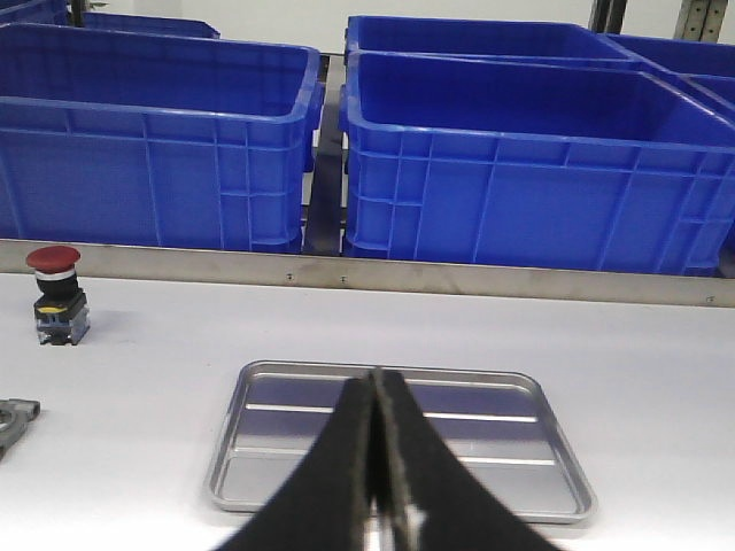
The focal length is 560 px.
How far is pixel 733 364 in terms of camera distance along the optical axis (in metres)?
0.523

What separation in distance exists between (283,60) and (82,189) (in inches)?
13.83

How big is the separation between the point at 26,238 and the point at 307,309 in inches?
11.81

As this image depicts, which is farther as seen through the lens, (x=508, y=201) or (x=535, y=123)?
(x=535, y=123)

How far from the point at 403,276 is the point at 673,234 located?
0.922ft

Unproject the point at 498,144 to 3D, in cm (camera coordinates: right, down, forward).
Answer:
(12.7, -11.2, 53.5)

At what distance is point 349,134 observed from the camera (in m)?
0.548

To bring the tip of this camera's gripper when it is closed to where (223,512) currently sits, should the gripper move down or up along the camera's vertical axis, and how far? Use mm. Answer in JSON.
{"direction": "down", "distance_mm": 113}

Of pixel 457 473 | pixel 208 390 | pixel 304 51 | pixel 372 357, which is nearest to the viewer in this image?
pixel 457 473

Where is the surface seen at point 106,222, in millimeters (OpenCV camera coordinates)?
(-262, -41, 580)

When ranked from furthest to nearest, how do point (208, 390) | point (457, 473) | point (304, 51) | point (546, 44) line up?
point (546, 44) → point (304, 51) → point (208, 390) → point (457, 473)

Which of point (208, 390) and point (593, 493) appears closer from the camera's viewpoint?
point (593, 493)

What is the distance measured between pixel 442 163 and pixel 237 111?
0.396 m

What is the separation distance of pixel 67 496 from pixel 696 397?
468 millimetres

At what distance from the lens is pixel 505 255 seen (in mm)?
607

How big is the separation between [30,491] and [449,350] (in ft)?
1.077

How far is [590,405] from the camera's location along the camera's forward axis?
1.478 feet

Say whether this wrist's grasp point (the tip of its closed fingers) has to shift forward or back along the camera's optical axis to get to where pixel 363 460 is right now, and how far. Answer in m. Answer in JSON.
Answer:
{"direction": "back", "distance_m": 0.035}

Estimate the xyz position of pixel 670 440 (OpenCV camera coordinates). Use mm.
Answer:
(225, 131, 420)

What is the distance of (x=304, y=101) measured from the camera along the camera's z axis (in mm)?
570

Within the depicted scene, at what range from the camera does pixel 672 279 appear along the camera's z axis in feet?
2.008

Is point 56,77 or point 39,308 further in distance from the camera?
point 56,77

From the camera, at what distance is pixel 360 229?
0.592 meters

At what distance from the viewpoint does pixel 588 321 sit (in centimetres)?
57.5

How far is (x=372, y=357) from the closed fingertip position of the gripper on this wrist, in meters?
0.377

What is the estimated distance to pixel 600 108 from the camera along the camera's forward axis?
2.730ft

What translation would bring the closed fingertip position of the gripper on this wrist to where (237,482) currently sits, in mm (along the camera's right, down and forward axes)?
(-81, 103, 232)
